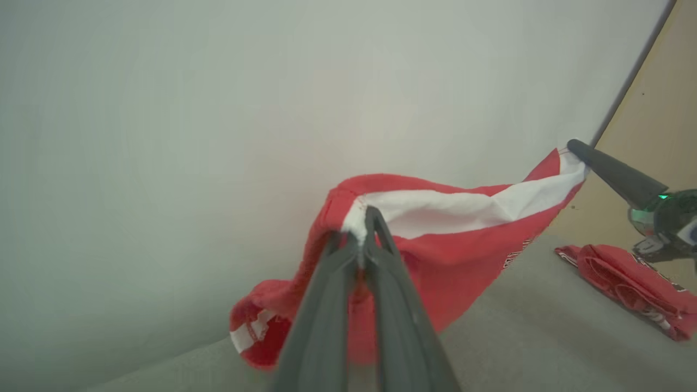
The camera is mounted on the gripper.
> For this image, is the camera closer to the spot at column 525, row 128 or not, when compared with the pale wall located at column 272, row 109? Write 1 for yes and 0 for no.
0
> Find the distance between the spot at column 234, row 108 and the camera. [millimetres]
237mm
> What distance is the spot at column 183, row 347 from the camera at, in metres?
0.311m
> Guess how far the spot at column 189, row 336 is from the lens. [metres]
0.308m
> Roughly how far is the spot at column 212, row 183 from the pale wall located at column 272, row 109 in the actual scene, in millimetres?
91mm
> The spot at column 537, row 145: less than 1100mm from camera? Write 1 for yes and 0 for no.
1
